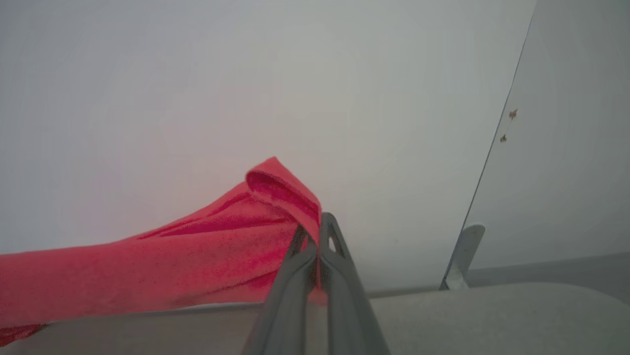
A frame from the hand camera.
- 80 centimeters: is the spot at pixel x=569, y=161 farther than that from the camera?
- No.
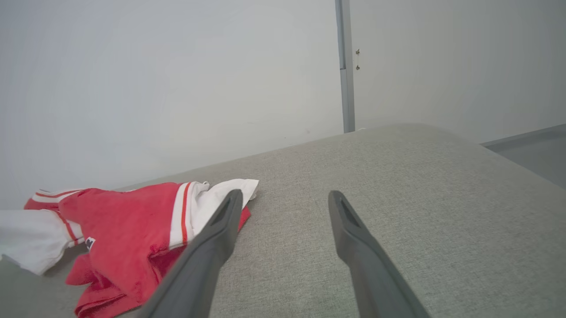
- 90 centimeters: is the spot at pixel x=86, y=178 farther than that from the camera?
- No.
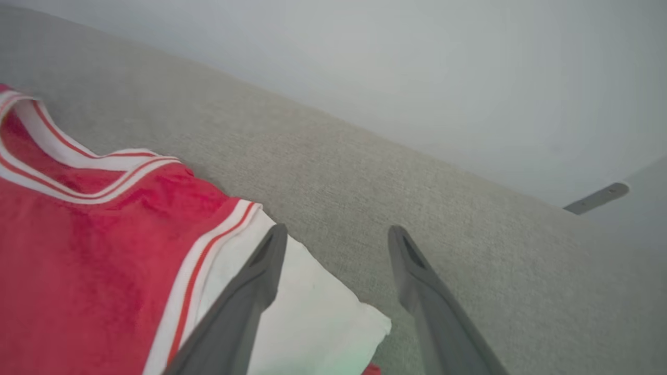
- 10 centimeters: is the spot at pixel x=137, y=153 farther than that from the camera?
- Yes.
